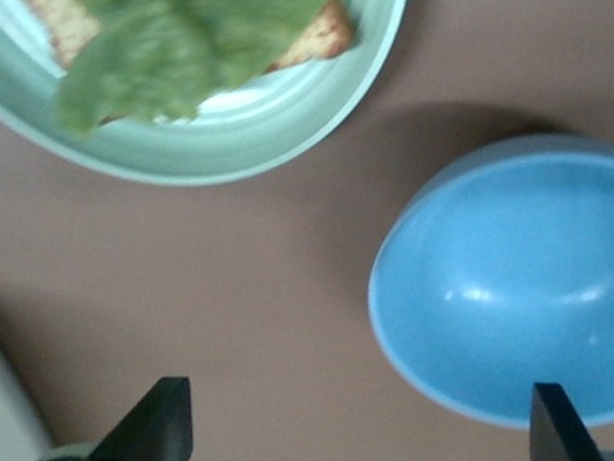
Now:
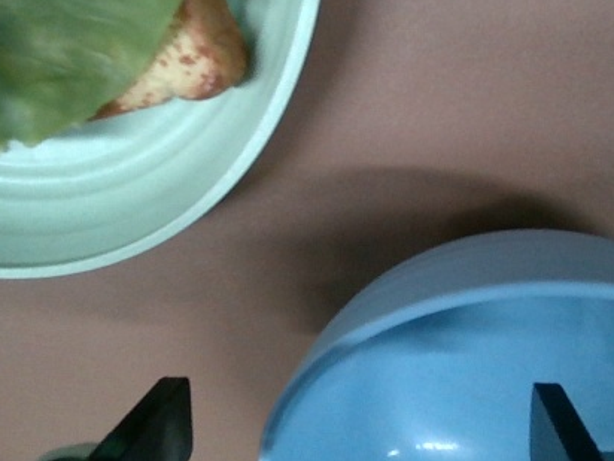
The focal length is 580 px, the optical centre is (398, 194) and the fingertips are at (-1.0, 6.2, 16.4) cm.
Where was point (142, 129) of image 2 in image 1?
[278, 82]
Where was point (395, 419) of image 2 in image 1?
[449, 274]
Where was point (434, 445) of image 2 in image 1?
[474, 294]
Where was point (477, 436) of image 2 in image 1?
[503, 285]
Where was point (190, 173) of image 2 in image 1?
[314, 110]
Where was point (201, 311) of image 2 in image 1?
[314, 207]
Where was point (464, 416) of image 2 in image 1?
[495, 273]
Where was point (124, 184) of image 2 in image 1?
[266, 120]
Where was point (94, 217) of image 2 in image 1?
[245, 143]
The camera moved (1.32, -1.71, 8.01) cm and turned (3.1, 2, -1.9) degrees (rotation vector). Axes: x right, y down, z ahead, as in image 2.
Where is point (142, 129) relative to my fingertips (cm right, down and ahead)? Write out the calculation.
Same point in image 1: (278, 82)
Lens distortion: small
Without the rotation = (278, 82) rotated by (-3.1, -2, 1.9) degrees = (261, 109)
Disparity in x = 261 - 142 = 119 px
Pixels from centre = 261 - 398 = -137 px
Depth = (focal length · move right - pixels from centre · move ahead) / disparity = (580 · 1.32 - (-137) · 8.01) / 119 = (765.6 - (-1097.37)) / 119 = 1862.97 / 119 = 15.7 cm
Right of the camera = (x - centre x) · depth / focal length = (142 - 398) · 15.7 / 580 = -6.9 cm
Down from the camera = (y - centre y) · depth / focal length = (129 - 194) · 15.7 / 580 = -1.8 cm
Offset = (right, down, depth) - fingertips = (-6.9, -1.8, 15.7) - (-1.0, 6.2, 16.4) = (-5.9, -8.0, -0.7) cm
Would the fingertips close on that exact spot? no
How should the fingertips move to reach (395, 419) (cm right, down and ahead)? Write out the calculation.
Same point in image 1: (449, 274)
Lens distortion: small
Without the rotation = (449, 274) rotated by (-3.1, -2, 1.9) degrees = (426, 307)
Disparity in y = 307 - 419 = -112 px
Pixels from centre = 307 - 194 = 113 px
Depth = (focal length · move down - pixels from centre · move ahead) / disparity = (580 · (-1.71) - 113 · 8.01) / (-112) = (-991.8 - 905.13) / (-112) = -1896.93 / (-112) = 16.9 cm
Right of the camera = (x - centre x) · depth / focal length = (395 - 398) · 16.9 / 580 = -0.1 cm
Down from the camera = (y - centre y) · depth / focal length = (419 - 194) · 16.9 / 580 = 6.6 cm
Offset = (right, down, depth) - fingertips = (-0.1, 6.6, 16.9) - (-1.0, 6.2, 16.4) = (0.9, 0.4, 0.5) cm
Would the fingertips close on that exact spot? maybe
